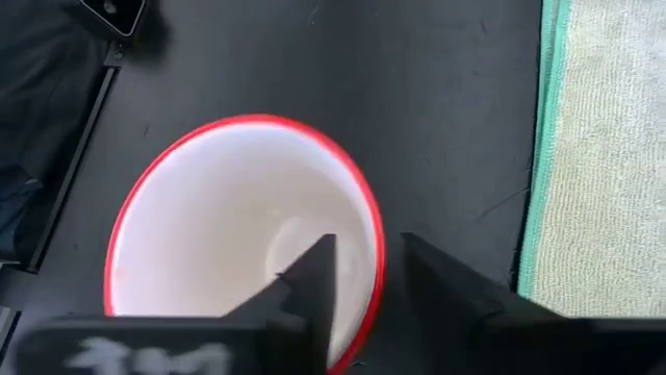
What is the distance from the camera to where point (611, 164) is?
174 mm

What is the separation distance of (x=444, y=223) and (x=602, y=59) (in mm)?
128

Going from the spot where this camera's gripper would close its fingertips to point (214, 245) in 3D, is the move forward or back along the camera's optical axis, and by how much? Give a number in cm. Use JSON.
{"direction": "forward", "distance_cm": 2.0}

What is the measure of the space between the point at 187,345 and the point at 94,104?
0.310 meters

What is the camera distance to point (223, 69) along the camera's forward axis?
0.820 ft

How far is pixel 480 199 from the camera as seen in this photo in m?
0.187

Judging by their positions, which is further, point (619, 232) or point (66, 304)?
point (66, 304)

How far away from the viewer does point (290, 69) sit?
237 millimetres

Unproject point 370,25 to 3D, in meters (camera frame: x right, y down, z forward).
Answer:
(0.025, -0.113, 0.231)

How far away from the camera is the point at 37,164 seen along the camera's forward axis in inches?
18.98

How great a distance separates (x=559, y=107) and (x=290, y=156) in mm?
162

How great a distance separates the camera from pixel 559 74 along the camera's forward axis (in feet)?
0.627

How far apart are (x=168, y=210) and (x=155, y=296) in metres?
0.027

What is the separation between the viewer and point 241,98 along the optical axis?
23.9cm

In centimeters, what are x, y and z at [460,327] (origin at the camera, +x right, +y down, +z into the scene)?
(2.4, 2.7, 6.5)

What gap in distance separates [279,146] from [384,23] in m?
0.164

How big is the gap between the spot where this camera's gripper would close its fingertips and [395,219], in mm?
89

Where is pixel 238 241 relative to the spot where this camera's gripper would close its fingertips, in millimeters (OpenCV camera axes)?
(-51, 3, 32)

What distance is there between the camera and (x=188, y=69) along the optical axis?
0.843ft

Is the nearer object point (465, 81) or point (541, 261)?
point (541, 261)

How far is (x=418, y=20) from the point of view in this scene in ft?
0.735

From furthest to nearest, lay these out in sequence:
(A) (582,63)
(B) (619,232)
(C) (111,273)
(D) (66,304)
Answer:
(D) (66,304) > (A) (582,63) > (B) (619,232) > (C) (111,273)

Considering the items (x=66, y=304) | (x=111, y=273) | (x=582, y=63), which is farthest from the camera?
(x=66, y=304)

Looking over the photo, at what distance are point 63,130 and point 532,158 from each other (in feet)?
1.912

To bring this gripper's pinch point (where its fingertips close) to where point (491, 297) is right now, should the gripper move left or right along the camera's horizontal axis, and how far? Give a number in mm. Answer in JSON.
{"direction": "right", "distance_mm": 19}

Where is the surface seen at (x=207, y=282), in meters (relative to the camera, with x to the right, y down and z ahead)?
(-0.047, 0.034, 0.124)

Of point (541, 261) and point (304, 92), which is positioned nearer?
point (541, 261)
